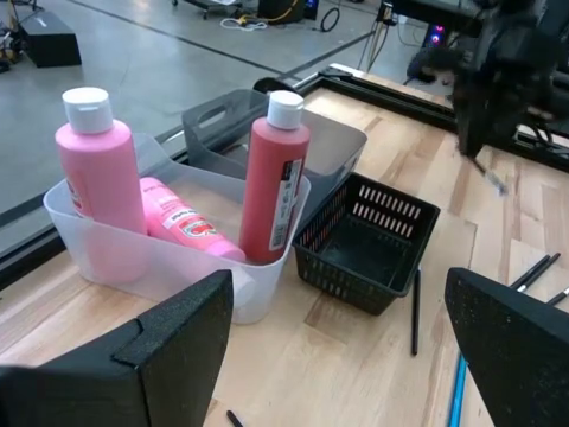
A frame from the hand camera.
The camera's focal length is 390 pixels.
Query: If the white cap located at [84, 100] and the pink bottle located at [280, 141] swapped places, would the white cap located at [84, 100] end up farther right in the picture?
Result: yes
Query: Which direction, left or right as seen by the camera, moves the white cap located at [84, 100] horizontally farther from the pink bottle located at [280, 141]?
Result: left
